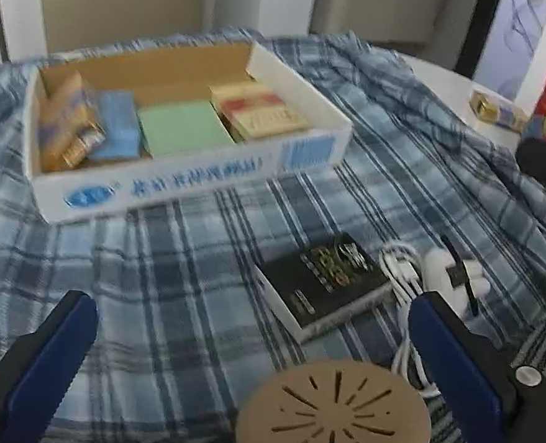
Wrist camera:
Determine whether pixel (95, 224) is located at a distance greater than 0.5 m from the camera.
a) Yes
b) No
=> b
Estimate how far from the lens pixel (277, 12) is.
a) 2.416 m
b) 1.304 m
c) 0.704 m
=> b
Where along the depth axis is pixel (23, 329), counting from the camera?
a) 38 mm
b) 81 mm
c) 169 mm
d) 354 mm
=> c
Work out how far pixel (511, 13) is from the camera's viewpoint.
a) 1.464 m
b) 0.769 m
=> a
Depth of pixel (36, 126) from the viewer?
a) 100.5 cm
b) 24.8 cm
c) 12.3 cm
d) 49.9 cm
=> b
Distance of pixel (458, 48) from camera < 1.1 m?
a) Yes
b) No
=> b
